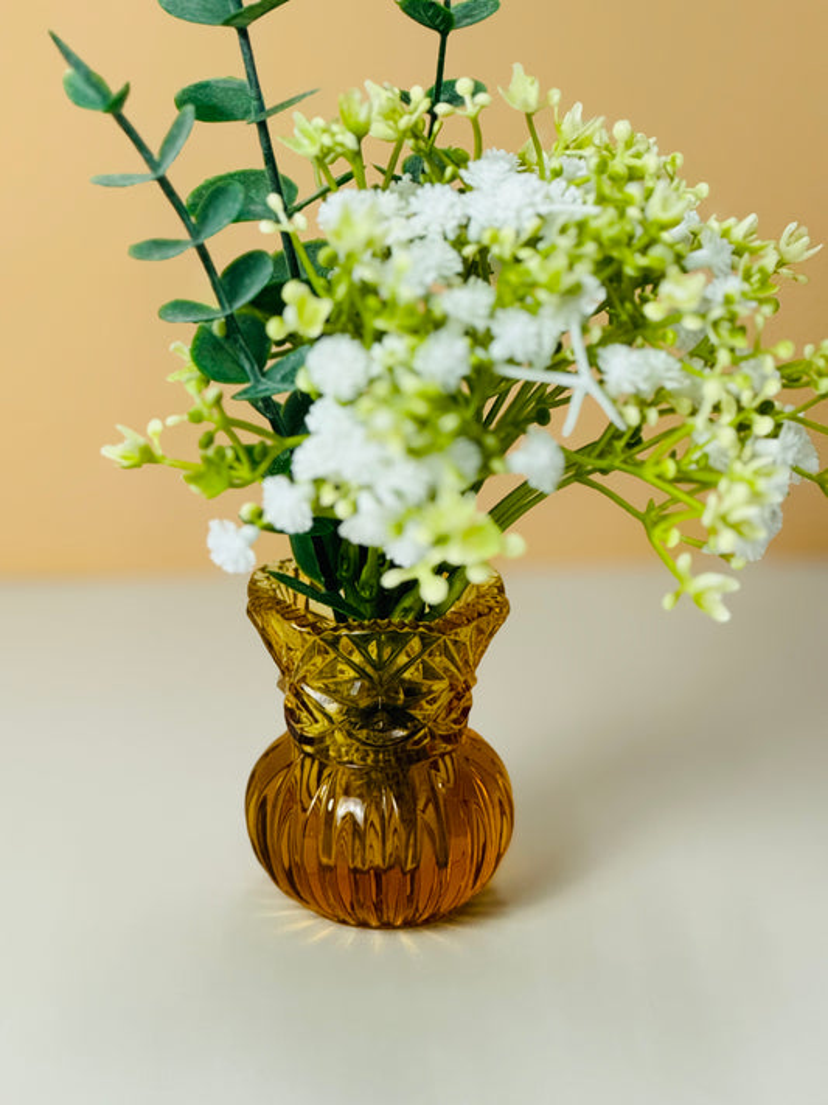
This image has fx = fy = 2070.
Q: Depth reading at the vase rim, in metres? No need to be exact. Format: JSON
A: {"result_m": 0.52}
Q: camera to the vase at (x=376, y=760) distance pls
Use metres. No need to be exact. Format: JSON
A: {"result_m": 0.53}
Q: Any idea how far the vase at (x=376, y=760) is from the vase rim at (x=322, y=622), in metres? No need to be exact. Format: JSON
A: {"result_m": 0.04}
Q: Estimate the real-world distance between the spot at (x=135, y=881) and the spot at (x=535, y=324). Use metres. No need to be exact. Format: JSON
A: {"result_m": 0.23}
